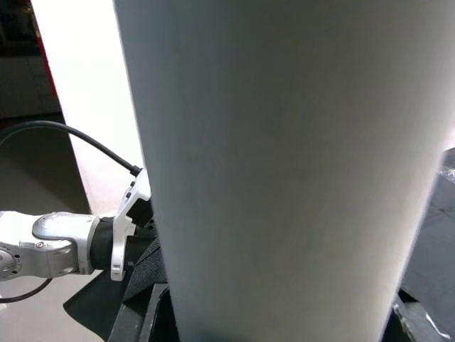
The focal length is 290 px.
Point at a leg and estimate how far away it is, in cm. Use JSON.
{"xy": [284, 164], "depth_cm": 4.4}
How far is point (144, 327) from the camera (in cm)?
6.1
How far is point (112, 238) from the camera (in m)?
0.264
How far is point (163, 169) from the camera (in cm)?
5.2
